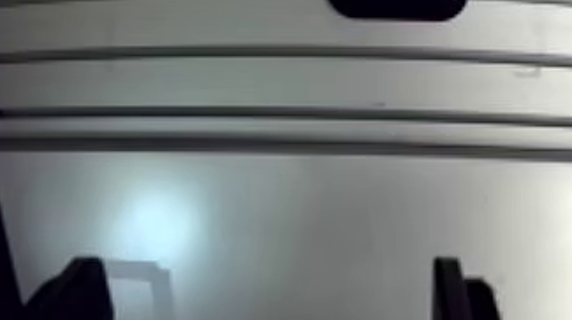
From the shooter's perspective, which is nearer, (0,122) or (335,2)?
(335,2)

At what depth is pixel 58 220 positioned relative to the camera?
0.59m

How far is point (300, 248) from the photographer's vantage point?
1.869ft

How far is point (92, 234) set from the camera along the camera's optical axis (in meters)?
0.59

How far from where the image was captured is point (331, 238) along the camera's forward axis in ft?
1.84

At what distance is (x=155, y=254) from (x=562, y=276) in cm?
35.9

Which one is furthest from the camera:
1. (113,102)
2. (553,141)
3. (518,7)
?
(113,102)

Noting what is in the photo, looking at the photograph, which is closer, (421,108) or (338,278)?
(421,108)

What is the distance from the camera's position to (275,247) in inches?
22.49

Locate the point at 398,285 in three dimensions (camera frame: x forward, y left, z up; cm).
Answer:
(57.1, -9.7, -10.9)

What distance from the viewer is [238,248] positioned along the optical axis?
1.890 ft

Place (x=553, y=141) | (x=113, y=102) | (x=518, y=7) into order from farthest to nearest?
(x=113, y=102)
(x=553, y=141)
(x=518, y=7)

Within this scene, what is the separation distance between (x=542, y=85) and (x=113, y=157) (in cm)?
35.5

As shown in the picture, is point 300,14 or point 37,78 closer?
point 300,14

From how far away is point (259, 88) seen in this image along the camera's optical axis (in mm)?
534

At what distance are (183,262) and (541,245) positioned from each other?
1.019 ft

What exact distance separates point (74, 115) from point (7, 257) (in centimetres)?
16.4

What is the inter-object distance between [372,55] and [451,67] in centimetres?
6.2

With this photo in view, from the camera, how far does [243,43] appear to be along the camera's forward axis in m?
0.52

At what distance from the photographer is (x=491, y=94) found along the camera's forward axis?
51.0 cm

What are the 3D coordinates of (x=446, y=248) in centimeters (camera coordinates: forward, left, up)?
(55.3, -13.4, -7.5)

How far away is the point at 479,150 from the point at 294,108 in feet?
0.50

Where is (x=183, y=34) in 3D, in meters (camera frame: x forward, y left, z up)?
(0.526, 0.082, 0.099)
